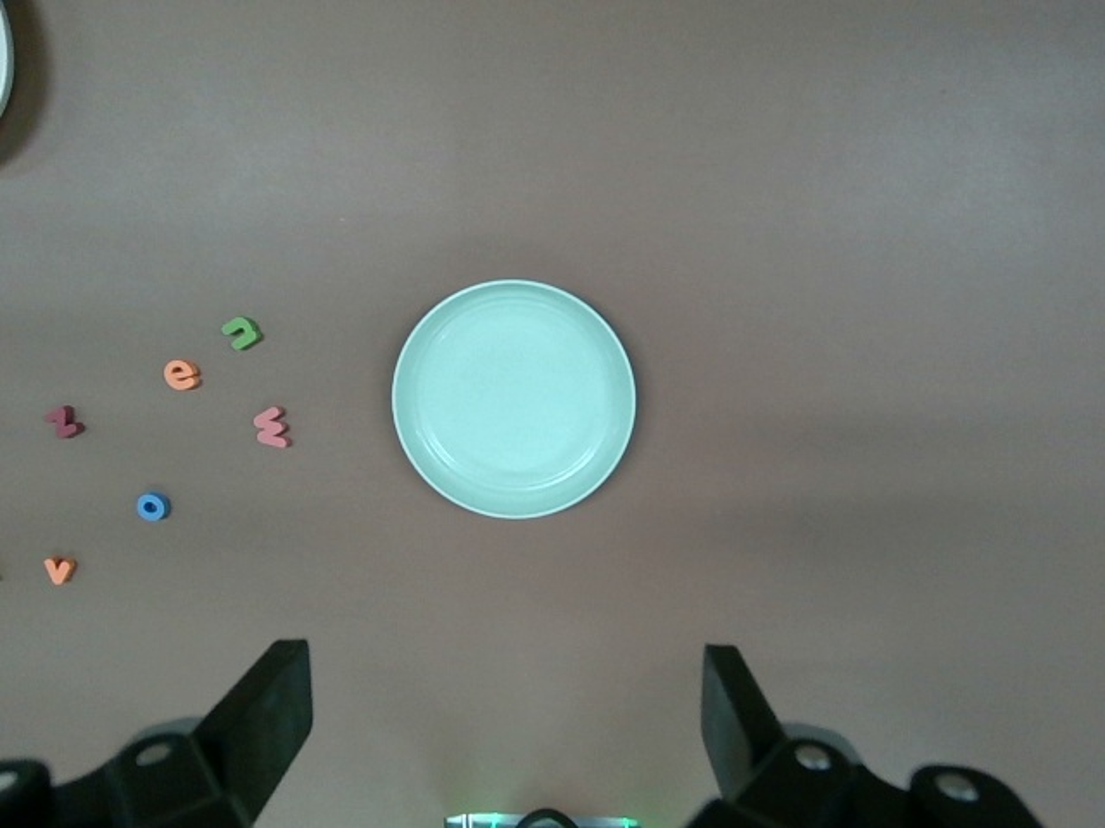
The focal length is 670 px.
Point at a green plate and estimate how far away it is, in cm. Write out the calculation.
Location: (513, 397)
Opposite edges: (392, 399), (636, 399)
Apparent size = 636 − 392 = 244 px
Actual size ≈ 19.9 cm
Depth = focal length × actual size ÷ apparent size = 670 × 19.9 ÷ 244 = 54.6 cm
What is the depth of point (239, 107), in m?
0.52
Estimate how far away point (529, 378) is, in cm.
55.9
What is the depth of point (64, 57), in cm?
52.0
